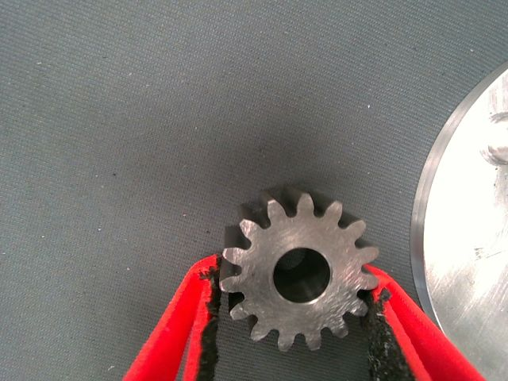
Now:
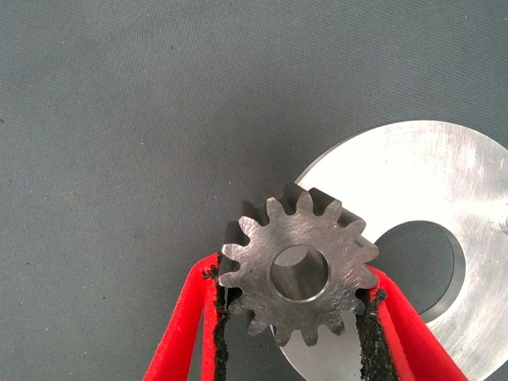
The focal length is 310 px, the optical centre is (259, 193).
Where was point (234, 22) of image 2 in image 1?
out of view
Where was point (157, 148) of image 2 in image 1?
[304, 35]
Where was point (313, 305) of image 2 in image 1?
moved
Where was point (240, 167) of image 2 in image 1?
[403, 74]
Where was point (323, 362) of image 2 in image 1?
[480, 337]
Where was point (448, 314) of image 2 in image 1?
out of view
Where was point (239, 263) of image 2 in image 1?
moved
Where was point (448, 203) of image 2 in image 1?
out of view
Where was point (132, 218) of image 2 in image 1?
[261, 126]
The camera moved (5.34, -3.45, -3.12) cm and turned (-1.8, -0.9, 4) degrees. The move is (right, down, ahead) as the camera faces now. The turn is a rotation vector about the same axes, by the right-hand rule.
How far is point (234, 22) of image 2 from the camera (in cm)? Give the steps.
In image 1: out of view, so can't triangulate
Estimated depth ≈ 12.1 cm
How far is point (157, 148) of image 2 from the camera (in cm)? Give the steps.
In image 1: (304, 35)
Lens distortion: small
Corrected for the turn = (304, 35) rotated by (1.8, 0.9, -4) degrees = (298, 19)
Disparity in x = 298 − 157 = 141 px
Pixels from centre = 298 − 259 = 39 px
Depth = (focal length × move right − pixels from centre × move ahead) / disparity = (310 × 5.34 − 39 × (-3.12)) / 141 = (1655.4 − (-121.68)) / 141 = 1777.08 / 141 = 12.6 cm
